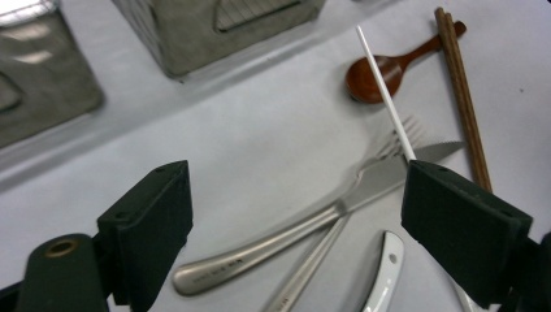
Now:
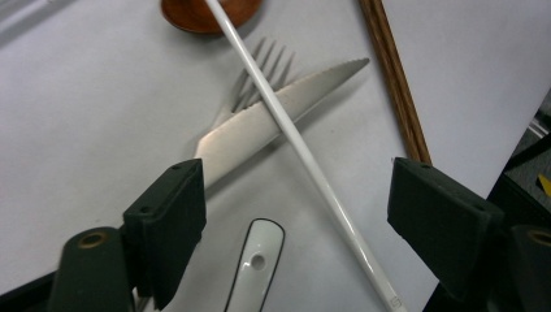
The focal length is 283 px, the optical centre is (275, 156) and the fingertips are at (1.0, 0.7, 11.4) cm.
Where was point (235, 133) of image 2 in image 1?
[383, 171]
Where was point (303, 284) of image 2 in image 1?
[412, 282]
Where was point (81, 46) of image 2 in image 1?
[284, 91]
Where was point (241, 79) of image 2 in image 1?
[386, 136]
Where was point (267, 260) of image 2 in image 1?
[398, 259]
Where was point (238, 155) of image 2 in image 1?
[383, 186]
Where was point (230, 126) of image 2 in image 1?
[381, 166]
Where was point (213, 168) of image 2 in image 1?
[363, 193]
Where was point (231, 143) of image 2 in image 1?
[378, 178]
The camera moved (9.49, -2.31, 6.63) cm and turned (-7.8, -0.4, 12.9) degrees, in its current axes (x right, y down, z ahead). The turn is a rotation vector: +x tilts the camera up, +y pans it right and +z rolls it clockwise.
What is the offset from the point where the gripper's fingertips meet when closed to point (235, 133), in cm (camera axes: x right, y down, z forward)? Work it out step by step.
In image 1: (383, 171)
Lens distortion: small
Corrected for the turn = (383, 171) rotated by (7.8, 0.4, -12.9) degrees = (382, 108)
Parallax in x = 382 - 235 = 147 px
Pixels from centre = 382 - 275 = 107 px
Depth = (focal length * move right - pixels from centre * move ahead) / parallax = (283 * 9.49 - 107 * 6.63) / 147 = (2685.67 - 709.41) / 147 = 1976.26 / 147 = 13.4 cm
Right of the camera = (x - centre x) * depth / focal length = (235 - 275) * 13.4 / 283 = -1.9 cm
Down from the camera = (y - centre y) * depth / focal length = (133 - 156) * 13.4 / 283 = -1.1 cm
From the fingertips = (right, down, depth) - fingertips = (-1.9, -1.1, 13.4) - (1.0, 0.7, 11.4) = (-2.9, -1.8, 2.0) cm
If I closed now, would that point be between the fingertips? no
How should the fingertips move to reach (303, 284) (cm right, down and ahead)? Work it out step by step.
In image 1: (412, 282)
Lens distortion: small
Corrected for the turn = (412, 282) rotated by (7.8, 0.4, -12.9) degrees = (428, 207)
Parallax in x = 428 - 303 = 125 px
Pixels from centre = 428 - 275 = 153 px
Depth = (focal length * move right - pixels from centre * move ahead) / parallax = (283 * 9.49 - 153 * 6.63) / 125 = (2685.67 - 1014.39) / 125 = 1671.28 / 125 = 13.4 cm
Right of the camera = (x - centre x) * depth / focal length = (303 - 275) * 13.4 / 283 = 1.3 cm
Down from the camera = (y - centre y) * depth / focal length = (284 - 156) * 13.4 / 283 = 6.1 cm
From the fingertips = (right, down, depth) - fingertips = (1.3, 6.1, 13.4) - (1.0, 0.7, 11.4) = (0.3, 5.4, 2.0) cm
If I closed now, would that point be between the fingertips? no
